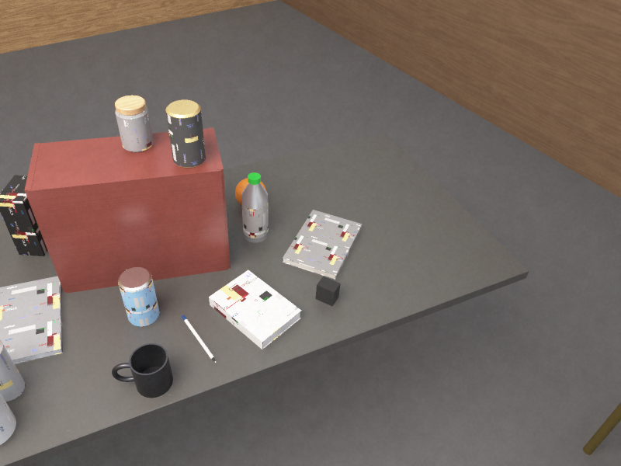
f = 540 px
Prompt: The can at 185,133 or the block at 327,290, which one's closer?
1) the can
2) the block
Response: 1

Prompt: For my depth test, please say which of the surface at 59,244 and the book at 322,244 is the farther object.
1) the book at 322,244
2) the surface at 59,244
Response: 1

Prompt: From the camera's point of view, how much farther is the surface at 390,245 than the surface at 168,179?
1) 0.06m
2) 0.18m
3) 0.10m
4) 0.30m
Response: 4

